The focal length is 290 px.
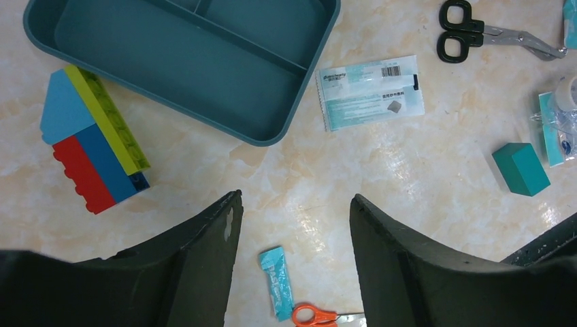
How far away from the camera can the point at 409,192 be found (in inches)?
11.95

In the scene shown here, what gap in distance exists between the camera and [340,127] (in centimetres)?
28.6

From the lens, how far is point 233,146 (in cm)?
27.7

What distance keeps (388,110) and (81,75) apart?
0.269m

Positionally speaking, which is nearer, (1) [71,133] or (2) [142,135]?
(1) [71,133]

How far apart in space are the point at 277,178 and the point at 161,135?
114 millimetres

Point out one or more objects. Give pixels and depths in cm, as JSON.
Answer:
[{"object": "toy brick block", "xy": [91, 146], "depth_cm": 23.2}, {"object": "white packet", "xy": [371, 92], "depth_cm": 28.8}, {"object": "teal sachet", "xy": [277, 283], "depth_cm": 28.6}, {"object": "teal block", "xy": [520, 169], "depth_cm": 29.0}]

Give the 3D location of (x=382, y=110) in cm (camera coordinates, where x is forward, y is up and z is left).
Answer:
(29.0, 5.3, -8.8)

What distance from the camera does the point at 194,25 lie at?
0.262 m

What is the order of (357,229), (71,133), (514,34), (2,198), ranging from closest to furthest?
1. (357,229)
2. (71,133)
3. (2,198)
4. (514,34)

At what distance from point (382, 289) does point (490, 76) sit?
0.308 m

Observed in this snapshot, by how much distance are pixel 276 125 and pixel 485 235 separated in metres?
0.257

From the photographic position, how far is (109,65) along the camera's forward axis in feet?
0.835

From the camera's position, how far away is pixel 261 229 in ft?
0.939

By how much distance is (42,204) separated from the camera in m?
0.259

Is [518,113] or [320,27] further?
[518,113]

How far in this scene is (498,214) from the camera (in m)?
0.319

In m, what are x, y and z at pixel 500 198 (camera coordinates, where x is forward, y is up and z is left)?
(0.318, -0.038, -0.226)
